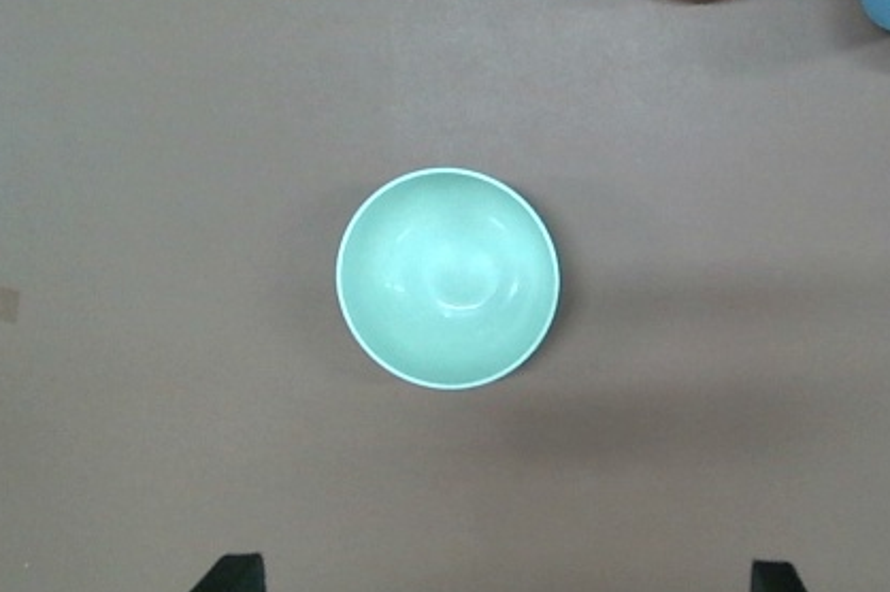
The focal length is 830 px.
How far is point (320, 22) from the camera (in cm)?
52.4
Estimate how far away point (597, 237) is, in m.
0.543
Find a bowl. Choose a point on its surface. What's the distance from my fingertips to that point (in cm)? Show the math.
Where the fingertips would meet: at (515, 578), depth ≈ 16.4 cm
Bowl: at (448, 265), depth ≈ 53.6 cm
Ahead = object depth - fingertip depth = 53.6 - 16.4 = 37.2 cm
Right of the fingertips ≈ -6.8 cm
Down from the fingertips ≈ -6.8 cm
Straight-line distance = √(ahead² + right² + down²) = √(37.2² + (-6.8)² + (-6.8)²) = 38.4 cm
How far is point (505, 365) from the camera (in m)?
0.508
